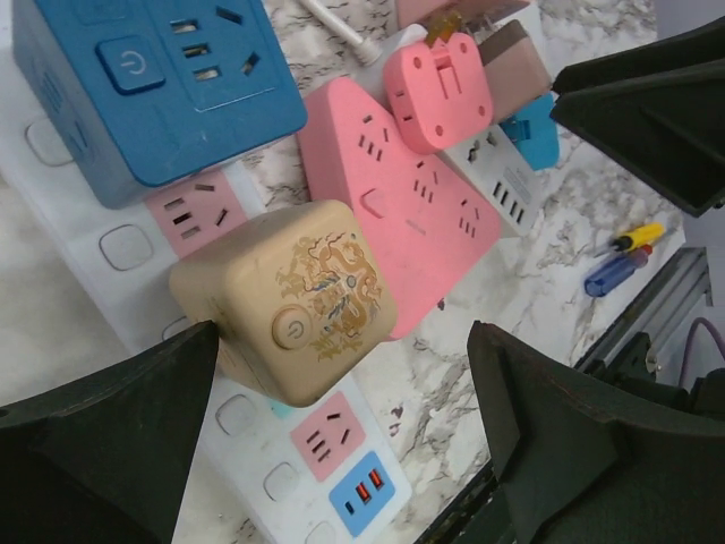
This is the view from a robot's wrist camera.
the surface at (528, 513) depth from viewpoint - 101 mm
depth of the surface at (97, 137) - 121 mm
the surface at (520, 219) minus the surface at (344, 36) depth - 66 mm
